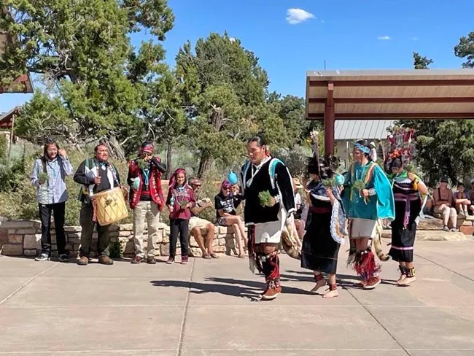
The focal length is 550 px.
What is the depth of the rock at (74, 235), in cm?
896.9
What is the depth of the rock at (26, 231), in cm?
887.5
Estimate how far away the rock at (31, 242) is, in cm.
889.1
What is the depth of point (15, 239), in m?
8.906
